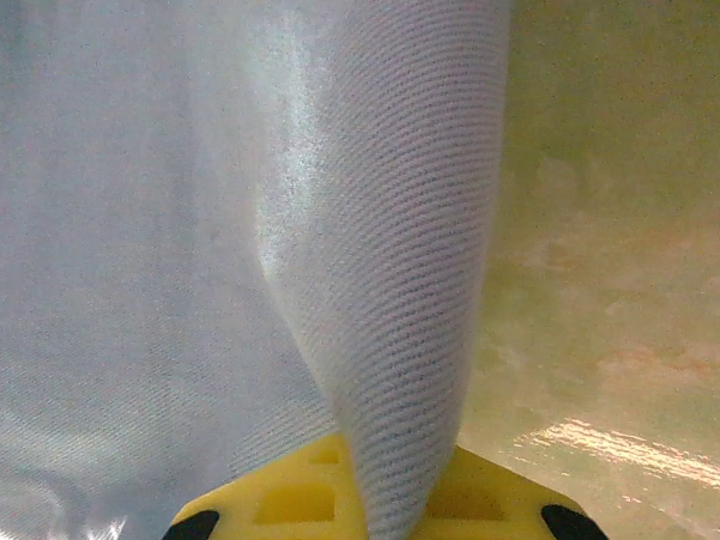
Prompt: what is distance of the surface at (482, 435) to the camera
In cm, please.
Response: 18.0

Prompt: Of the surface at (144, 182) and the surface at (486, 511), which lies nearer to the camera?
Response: surface at (486, 511)

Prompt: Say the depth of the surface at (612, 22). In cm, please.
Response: 13.8

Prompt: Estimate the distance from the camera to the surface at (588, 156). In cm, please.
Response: 14.7

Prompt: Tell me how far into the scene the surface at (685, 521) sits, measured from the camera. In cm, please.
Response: 14.6

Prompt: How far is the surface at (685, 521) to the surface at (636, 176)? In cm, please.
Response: 11.2

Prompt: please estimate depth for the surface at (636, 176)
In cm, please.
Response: 14.1

